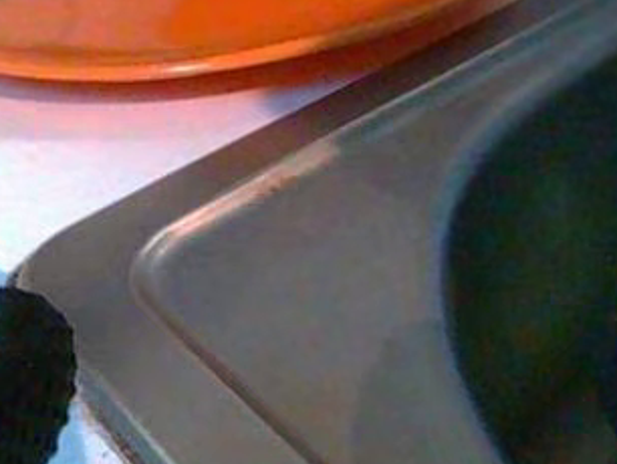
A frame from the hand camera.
Of point (374, 436) and point (59, 21), nearest the camera position is point (374, 436).
The distance between the lens and point (367, 255) is 169 mm.
Relative to the camera, point (234, 67) sits at a depth of 217 mm.
The picture puts point (261, 61) at a depth of 217 mm.
The picture puts point (357, 243) at a depth of 172 mm.
Seen from the camera, point (361, 190) lies at a depth of 187 mm.
